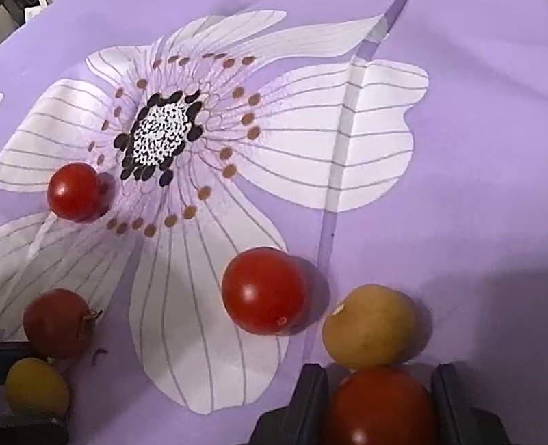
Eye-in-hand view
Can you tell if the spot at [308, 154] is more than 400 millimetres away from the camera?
no

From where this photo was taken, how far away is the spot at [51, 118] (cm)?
about 21.6 centimetres

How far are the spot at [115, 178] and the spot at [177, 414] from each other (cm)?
about 11.8 centimetres

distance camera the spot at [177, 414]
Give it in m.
about 0.126 metres

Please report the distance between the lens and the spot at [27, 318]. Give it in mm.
about 139 millimetres

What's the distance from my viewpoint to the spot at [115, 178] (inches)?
about 7.8 inches

